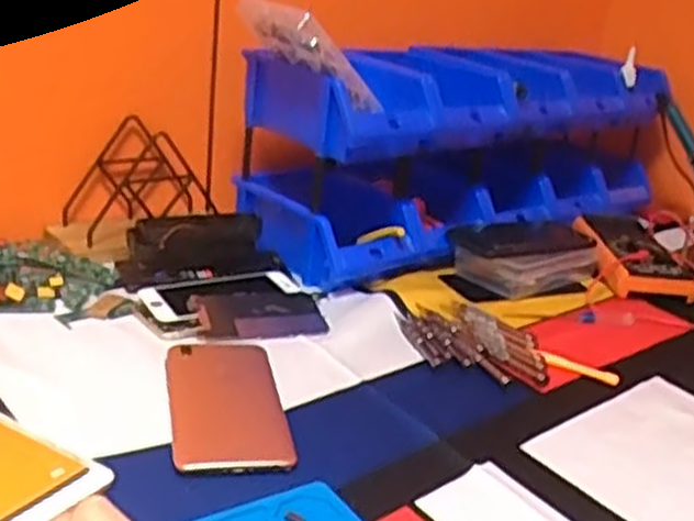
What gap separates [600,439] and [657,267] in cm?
30.7

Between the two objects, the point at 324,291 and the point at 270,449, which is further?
the point at 324,291

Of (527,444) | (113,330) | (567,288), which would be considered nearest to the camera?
(527,444)

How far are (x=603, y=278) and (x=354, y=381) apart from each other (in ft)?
1.190

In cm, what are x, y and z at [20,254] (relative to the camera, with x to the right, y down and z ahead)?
(-28.1, -0.5, 75.1)

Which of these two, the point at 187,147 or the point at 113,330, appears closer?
the point at 113,330

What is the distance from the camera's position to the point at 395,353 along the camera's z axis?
68.8 cm

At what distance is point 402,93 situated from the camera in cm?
81.6

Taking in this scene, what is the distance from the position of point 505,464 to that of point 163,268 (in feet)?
1.190

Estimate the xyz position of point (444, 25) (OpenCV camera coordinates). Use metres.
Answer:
(0.188, -0.454, 1.642)

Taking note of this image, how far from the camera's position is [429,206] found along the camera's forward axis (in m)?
0.919

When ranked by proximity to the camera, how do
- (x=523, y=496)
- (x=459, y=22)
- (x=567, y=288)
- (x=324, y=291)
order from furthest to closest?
1. (x=459, y=22)
2. (x=567, y=288)
3. (x=324, y=291)
4. (x=523, y=496)

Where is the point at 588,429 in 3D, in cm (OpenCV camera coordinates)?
(17.7, 12.4, 61.8)

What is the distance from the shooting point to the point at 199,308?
70.9 cm

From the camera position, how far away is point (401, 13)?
169.7 cm

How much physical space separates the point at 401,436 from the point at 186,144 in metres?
0.460

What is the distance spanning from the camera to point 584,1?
1300 millimetres

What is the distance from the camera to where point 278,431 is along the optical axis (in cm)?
55.8

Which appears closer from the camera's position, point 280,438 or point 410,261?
point 280,438

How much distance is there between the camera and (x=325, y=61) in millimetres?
737

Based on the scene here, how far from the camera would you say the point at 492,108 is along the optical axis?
85.6cm

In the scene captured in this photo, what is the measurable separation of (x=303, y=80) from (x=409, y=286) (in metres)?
0.216

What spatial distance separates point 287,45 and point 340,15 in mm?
1086
